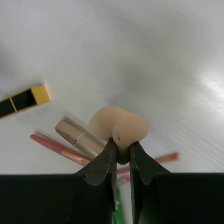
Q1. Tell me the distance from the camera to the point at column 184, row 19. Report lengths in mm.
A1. ~169 millimetres

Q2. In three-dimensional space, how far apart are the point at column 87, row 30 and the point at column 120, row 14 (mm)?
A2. ~40 millimetres

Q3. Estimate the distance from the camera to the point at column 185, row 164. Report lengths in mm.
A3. ~203 millimetres

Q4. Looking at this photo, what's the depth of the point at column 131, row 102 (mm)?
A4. ~207 millimetres

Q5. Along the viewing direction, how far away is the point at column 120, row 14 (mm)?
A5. ~189 millimetres

